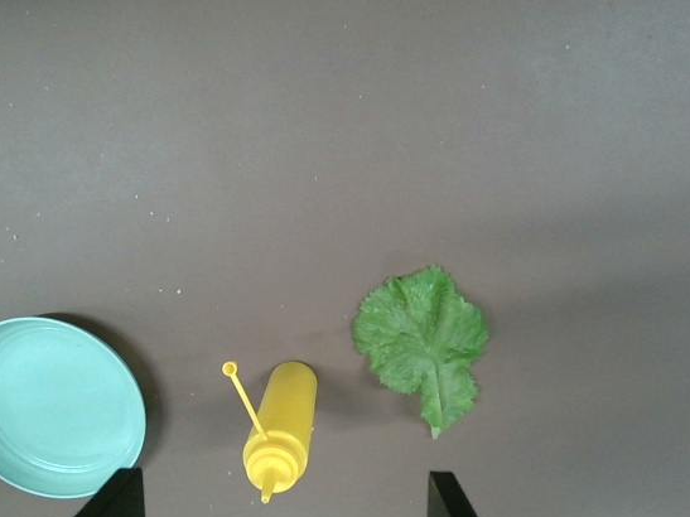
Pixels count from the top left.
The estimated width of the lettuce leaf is 14 cm.
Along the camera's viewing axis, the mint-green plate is 50 cm out.
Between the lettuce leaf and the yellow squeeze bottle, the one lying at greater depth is the lettuce leaf.
